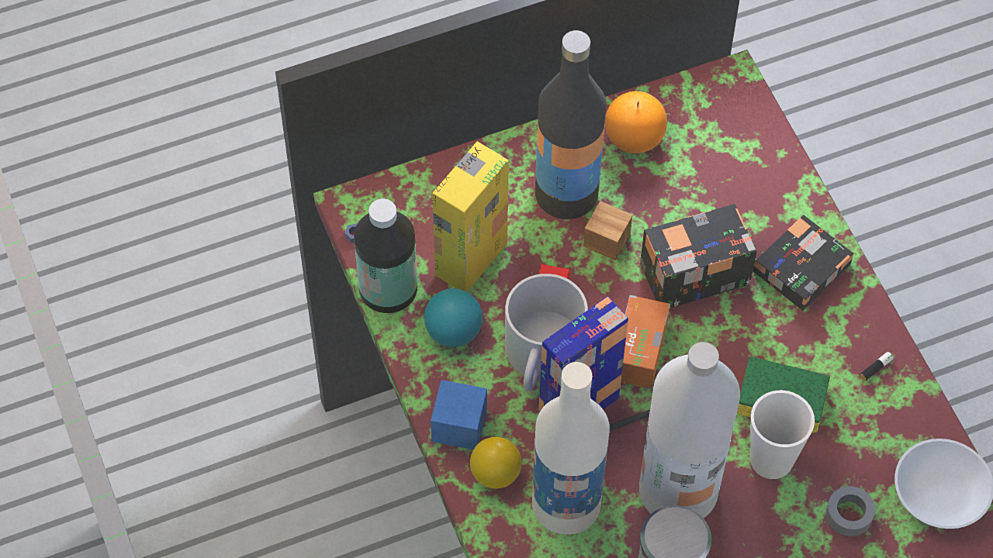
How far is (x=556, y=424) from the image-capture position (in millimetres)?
2192

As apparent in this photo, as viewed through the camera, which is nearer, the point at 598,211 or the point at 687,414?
the point at 687,414

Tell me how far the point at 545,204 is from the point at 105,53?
3.975 feet

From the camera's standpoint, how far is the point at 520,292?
2.448 m

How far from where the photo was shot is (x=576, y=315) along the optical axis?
97.49 inches

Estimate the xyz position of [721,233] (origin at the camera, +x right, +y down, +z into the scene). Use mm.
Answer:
(258, -52, 2477)

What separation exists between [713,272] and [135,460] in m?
1.063

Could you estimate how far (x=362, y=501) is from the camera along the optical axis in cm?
312.2

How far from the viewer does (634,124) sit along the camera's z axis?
8.432 feet

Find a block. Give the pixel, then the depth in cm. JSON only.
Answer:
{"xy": [458, 415], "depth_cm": 238.5}

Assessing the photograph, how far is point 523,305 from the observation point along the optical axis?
2.481m

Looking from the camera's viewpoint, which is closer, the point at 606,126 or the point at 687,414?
the point at 687,414

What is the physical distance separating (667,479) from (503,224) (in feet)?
1.283

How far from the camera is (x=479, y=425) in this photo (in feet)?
7.833

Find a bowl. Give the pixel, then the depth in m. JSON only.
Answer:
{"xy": [944, 483], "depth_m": 2.400}

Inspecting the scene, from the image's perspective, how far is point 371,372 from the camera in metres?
3.146

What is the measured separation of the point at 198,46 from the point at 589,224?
3.970 ft

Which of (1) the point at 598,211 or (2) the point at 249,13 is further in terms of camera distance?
(2) the point at 249,13

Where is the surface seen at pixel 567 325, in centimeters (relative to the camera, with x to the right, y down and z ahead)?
(7.5, 5.0, 228.9)
